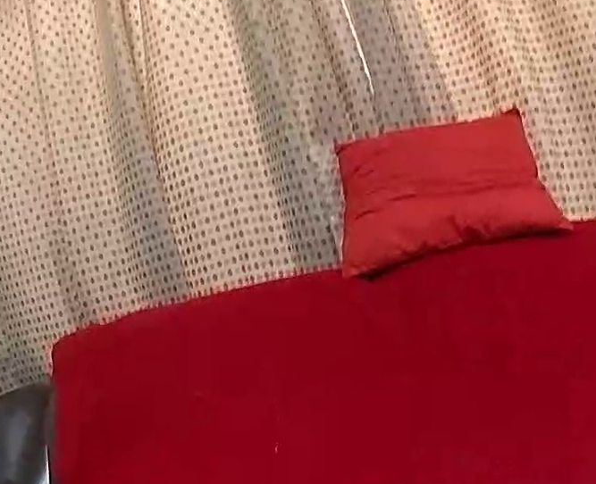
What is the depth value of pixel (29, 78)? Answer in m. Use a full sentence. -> The depth of pixel (29, 78) is 1.239 meters.
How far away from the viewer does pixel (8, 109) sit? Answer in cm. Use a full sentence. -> From the viewpoint of this photo, pixel (8, 109) is 124.4 centimeters away.
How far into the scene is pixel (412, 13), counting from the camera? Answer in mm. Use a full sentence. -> Pixel (412, 13) lies at roughly 1156 millimeters from the camera.
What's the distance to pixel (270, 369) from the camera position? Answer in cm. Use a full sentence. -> Pixel (270, 369) has a depth from the camera of 87.3 centimeters.
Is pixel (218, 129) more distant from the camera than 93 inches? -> no
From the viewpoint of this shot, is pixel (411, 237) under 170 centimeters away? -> yes
